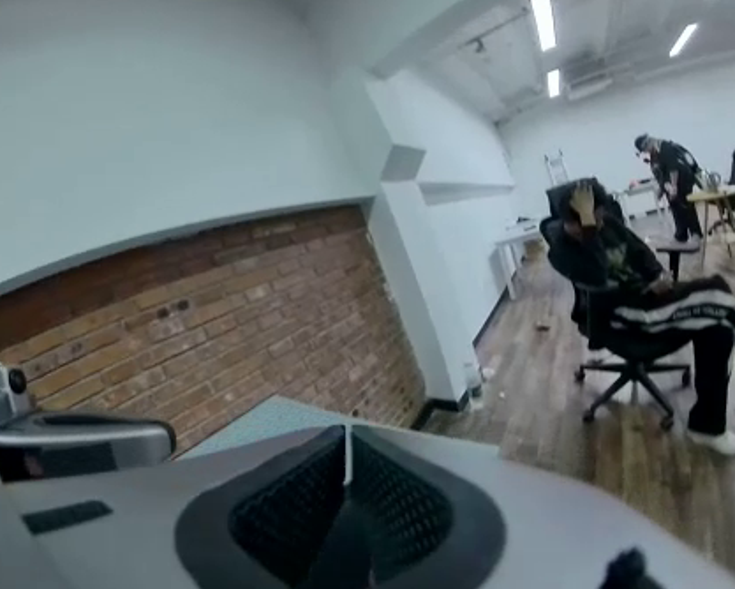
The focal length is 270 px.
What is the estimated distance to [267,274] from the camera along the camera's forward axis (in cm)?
103.8

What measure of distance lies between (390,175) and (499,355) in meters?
1.66

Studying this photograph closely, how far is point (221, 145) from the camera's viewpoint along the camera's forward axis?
824mm

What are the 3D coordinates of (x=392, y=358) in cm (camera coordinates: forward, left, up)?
(153.1, -14.6, -37.5)

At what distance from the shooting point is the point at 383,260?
1.57 meters

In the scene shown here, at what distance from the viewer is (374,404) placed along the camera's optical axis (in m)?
1.37

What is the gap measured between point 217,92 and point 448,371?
184.9 centimetres

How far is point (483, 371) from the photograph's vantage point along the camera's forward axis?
190.8 cm

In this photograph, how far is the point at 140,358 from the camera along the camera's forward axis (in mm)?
649

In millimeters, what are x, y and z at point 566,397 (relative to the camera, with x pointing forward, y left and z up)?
(1321, -1172, -592)

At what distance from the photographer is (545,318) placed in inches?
93.75

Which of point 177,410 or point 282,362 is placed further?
point 282,362

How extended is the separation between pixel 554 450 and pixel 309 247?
152.4 centimetres

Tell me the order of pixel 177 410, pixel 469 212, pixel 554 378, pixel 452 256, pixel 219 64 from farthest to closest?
pixel 469 212 > pixel 452 256 > pixel 554 378 > pixel 219 64 > pixel 177 410

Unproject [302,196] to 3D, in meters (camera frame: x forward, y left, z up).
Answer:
(1.064, 0.271, 0.415)

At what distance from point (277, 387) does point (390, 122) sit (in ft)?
4.68

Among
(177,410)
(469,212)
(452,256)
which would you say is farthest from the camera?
(469,212)

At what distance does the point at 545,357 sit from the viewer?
179.2cm

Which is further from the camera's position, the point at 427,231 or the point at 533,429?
the point at 427,231

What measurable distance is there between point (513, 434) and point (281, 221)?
1598mm

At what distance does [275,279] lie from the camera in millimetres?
1064

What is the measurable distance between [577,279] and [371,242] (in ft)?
3.53

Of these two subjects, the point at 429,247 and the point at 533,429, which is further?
the point at 429,247
